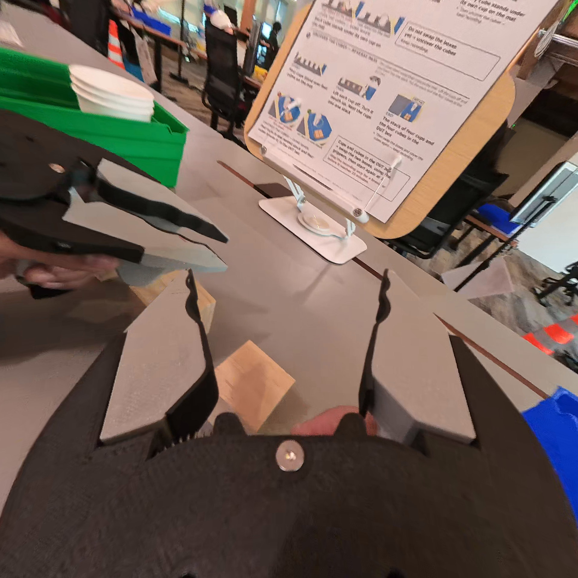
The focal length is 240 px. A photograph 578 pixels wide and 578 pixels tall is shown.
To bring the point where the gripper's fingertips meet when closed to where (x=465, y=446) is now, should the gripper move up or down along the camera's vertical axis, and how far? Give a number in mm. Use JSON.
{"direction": "down", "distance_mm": 50}

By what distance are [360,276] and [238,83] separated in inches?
107.76

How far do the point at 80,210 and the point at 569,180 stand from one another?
191.1 centimetres

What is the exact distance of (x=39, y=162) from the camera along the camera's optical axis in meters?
0.137

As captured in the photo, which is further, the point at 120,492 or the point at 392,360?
the point at 392,360

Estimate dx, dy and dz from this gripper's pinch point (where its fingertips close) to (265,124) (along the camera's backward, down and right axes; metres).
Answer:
(-0.258, -0.264, -0.039)

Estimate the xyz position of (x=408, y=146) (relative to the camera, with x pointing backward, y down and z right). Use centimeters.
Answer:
(-33.3, -19.6, 16.5)

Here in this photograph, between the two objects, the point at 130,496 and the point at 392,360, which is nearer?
the point at 130,496

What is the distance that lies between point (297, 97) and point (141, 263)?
15.07 inches

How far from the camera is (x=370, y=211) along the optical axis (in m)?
0.354

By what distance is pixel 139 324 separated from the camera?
88 millimetres

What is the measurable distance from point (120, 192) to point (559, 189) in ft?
6.126

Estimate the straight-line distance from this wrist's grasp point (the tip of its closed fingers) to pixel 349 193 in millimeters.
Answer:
265

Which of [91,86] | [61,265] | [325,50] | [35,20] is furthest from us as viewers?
[35,20]

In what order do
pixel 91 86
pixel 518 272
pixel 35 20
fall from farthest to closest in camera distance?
pixel 518 272, pixel 35 20, pixel 91 86

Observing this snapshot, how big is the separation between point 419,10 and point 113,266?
1.563 ft

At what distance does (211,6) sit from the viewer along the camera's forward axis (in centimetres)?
402.0

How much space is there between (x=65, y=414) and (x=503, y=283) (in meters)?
2.500

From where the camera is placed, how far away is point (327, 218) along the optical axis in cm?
58.5

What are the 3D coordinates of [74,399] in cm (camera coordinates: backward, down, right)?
(-6.4, 2.9, -5.6)

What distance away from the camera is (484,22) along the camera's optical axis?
29.3 centimetres

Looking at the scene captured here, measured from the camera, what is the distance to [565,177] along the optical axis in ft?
3.883

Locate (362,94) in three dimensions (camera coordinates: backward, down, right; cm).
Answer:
(-34.9, -27.9, 10.6)

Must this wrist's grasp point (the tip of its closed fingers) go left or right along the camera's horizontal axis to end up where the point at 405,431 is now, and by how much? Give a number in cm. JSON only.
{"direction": "right", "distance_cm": 3.0}

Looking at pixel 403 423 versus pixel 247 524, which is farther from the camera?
pixel 403 423

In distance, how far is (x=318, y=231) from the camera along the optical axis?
1.658 feet

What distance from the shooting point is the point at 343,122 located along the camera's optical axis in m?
0.363
